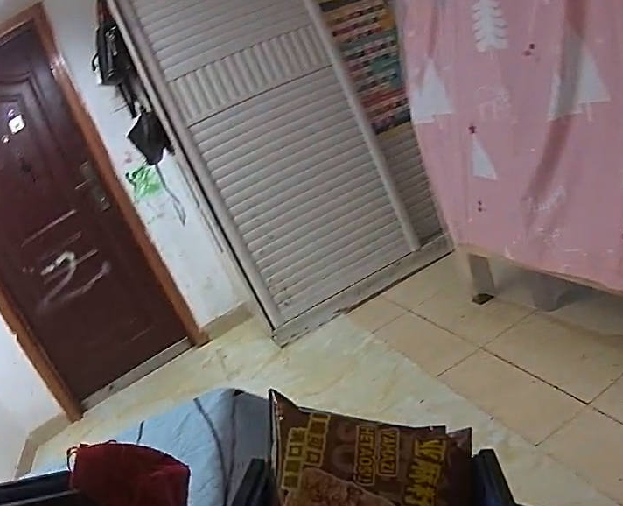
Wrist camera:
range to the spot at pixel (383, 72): 2.37m
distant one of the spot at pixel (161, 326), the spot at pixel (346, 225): The spot at pixel (161, 326)
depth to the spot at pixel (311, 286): 2.37m
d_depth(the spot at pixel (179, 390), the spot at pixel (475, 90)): 0.91m
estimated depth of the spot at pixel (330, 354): 2.10m
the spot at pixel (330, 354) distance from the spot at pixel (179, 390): 0.80m
